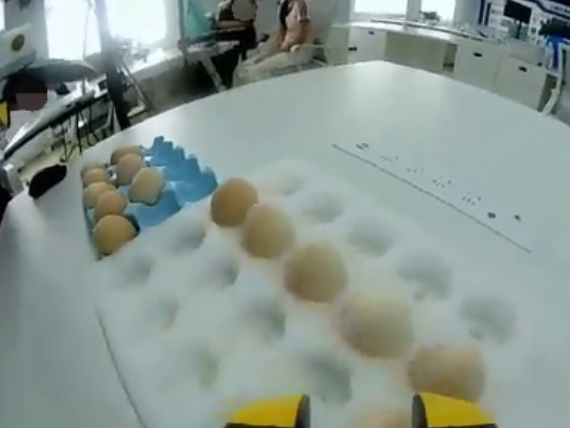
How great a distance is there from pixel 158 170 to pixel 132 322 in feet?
0.568

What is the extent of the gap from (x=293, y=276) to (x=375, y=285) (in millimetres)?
52

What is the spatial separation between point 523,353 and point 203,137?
50.3cm

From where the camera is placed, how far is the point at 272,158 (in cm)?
40.3

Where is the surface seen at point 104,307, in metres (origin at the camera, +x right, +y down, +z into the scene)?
(-0.142, 0.064, 0.202)

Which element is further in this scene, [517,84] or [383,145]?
[517,84]

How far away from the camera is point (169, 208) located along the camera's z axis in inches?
11.65

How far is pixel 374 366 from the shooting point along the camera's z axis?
0.465 feet

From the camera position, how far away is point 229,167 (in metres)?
0.399

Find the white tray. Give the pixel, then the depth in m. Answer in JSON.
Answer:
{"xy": [505, 368], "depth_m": 0.132}

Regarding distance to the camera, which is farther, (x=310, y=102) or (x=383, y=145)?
(x=310, y=102)

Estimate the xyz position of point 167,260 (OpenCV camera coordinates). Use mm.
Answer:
(-93, 33, 229)

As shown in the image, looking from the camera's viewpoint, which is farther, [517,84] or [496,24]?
[496,24]

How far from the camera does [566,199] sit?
278 mm

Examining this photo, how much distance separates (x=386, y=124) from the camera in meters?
0.467

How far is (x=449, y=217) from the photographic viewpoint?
0.899ft

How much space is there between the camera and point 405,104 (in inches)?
21.75

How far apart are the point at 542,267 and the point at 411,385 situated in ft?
0.623
